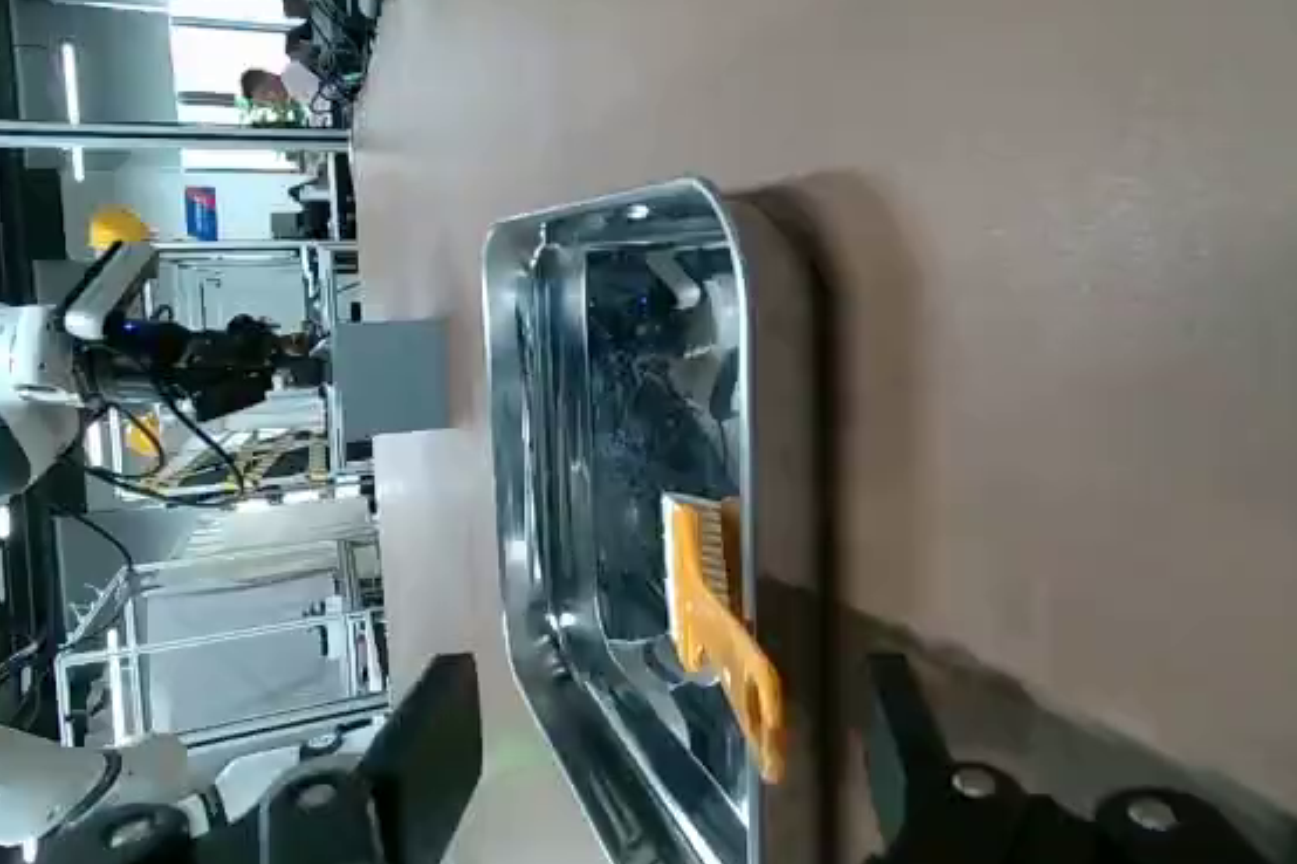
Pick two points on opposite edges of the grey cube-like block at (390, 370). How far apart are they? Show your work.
True span ≈ 8.8 cm
Edge pixels: (388, 321), (393, 431)
Apparent span = √((393 - 388)² + (431 - 321)²) = 110 px
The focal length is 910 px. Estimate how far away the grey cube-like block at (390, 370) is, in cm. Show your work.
Distance from the camera = focal length · true span / apparent span = 910 · 8.8 / 110 = 72.8 cm
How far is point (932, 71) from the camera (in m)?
0.150
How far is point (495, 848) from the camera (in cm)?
66.6
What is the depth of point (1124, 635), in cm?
12.0
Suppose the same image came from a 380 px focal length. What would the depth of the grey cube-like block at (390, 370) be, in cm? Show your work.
Distance from the camera = focal length · true span / apparent span = 380 · 8.8 / 110 = 30.4 cm
